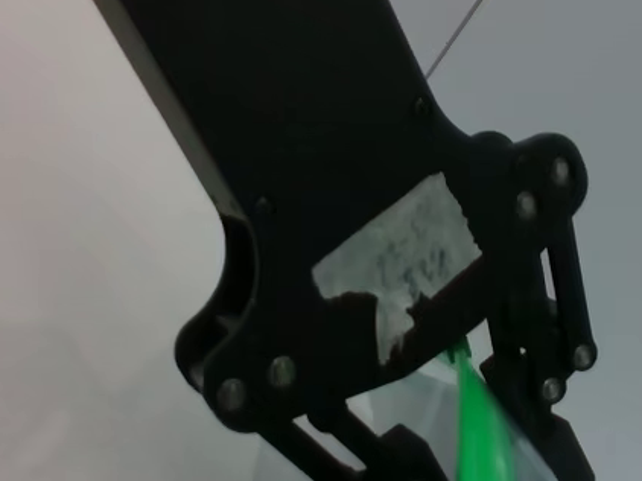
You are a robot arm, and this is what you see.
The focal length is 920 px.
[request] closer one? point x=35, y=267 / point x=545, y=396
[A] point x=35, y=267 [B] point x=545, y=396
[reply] B
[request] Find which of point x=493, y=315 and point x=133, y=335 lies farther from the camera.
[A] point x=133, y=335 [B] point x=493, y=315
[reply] A
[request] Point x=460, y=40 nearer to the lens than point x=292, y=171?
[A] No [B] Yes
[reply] A
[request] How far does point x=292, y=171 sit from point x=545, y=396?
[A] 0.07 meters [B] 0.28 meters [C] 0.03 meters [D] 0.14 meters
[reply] A
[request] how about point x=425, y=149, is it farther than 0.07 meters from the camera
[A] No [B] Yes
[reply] B
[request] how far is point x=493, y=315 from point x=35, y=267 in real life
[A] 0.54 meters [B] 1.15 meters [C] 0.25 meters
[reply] C
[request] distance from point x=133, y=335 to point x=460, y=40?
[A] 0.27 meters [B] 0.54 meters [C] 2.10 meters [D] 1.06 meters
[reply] A
